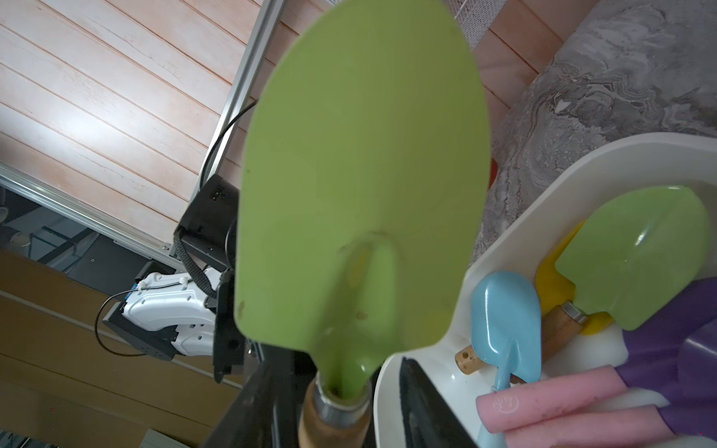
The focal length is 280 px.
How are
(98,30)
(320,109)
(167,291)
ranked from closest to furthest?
(320,109)
(167,291)
(98,30)

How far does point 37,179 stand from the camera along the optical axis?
0.575 metres

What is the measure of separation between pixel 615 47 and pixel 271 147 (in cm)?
47.5

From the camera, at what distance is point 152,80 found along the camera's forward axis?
50.5 cm

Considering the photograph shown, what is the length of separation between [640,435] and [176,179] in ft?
2.432

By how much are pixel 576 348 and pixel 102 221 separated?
87.0cm

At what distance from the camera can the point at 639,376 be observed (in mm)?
197

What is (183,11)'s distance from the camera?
46.2 cm

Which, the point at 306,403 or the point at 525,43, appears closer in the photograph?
the point at 306,403

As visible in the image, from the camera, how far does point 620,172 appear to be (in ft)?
0.773

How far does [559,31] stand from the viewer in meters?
0.494

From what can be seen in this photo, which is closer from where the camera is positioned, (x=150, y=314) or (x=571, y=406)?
(x=571, y=406)

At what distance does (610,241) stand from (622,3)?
0.338 m

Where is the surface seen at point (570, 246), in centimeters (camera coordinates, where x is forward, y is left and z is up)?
(25.5, -18.3, -1.8)

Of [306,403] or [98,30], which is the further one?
[98,30]

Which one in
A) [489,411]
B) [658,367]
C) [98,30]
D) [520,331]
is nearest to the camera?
[658,367]

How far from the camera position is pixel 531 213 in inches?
10.22

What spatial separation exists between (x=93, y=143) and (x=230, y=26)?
0.386 m

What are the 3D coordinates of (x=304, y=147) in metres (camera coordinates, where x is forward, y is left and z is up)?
(0.062, 0.012, 0.016)

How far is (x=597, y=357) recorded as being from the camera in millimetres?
236

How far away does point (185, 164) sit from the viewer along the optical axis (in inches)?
22.76

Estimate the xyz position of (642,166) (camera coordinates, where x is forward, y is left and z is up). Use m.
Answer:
(0.224, -0.214, 0.041)

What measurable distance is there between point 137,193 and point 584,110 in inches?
32.47
